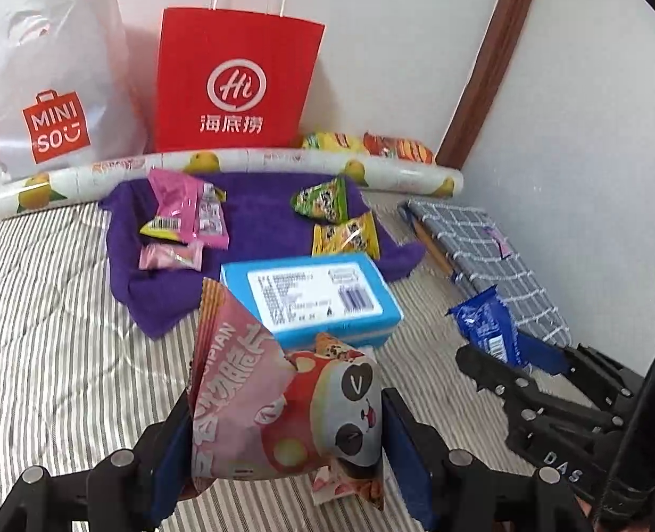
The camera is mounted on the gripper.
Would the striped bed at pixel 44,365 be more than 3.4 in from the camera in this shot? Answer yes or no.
Yes

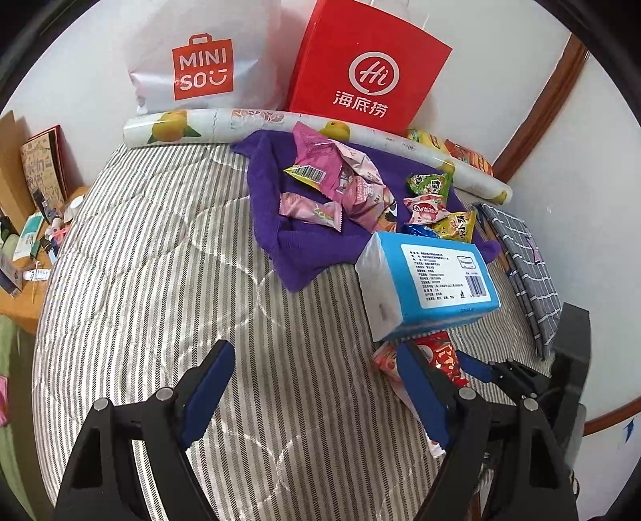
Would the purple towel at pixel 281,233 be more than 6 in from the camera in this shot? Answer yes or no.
Yes

